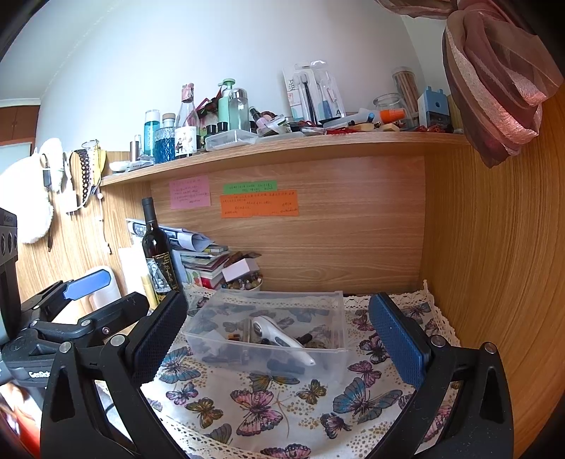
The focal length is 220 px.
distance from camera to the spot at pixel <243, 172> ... 52.7 cm
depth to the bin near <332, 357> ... 25.2 cm
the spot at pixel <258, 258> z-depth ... 57.7 cm
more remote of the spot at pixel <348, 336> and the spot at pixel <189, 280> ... the spot at pixel <189, 280>
